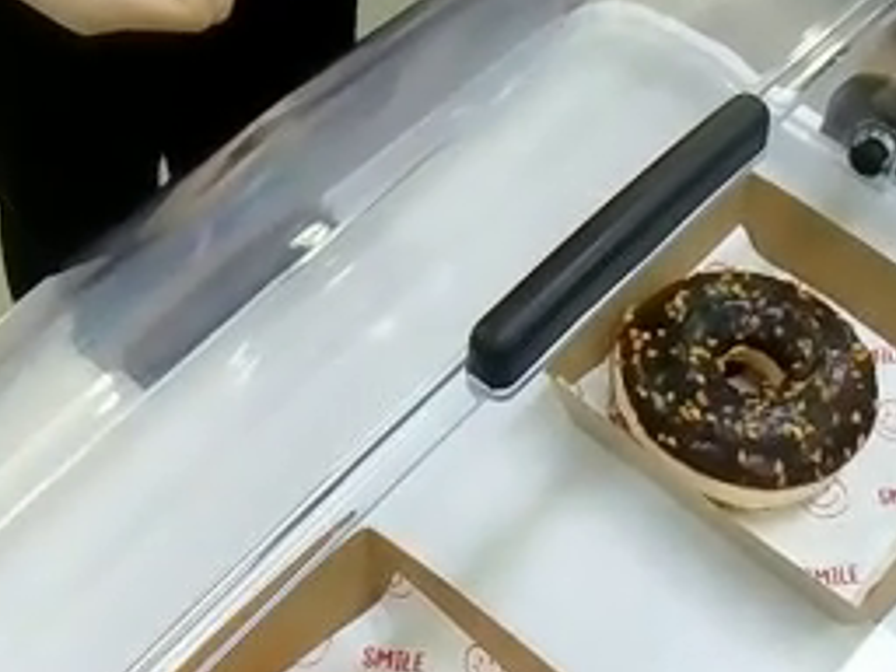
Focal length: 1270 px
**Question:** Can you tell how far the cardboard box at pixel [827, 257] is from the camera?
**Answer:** 48.0 cm

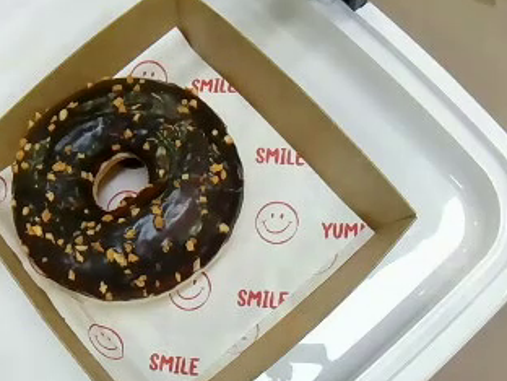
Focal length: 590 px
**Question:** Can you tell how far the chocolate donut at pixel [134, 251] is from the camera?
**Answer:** 21.1 cm

